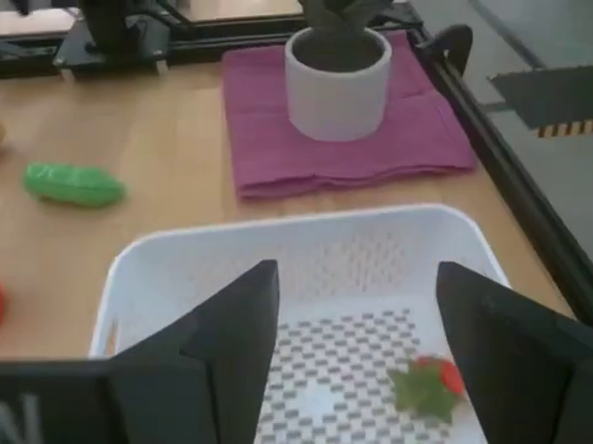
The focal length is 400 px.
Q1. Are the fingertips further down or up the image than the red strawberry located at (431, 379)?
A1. up

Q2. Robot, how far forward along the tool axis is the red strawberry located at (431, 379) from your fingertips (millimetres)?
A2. 98

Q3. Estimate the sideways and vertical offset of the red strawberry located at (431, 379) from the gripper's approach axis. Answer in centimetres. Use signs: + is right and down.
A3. 6.1, 12.1

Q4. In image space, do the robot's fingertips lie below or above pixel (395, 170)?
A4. below

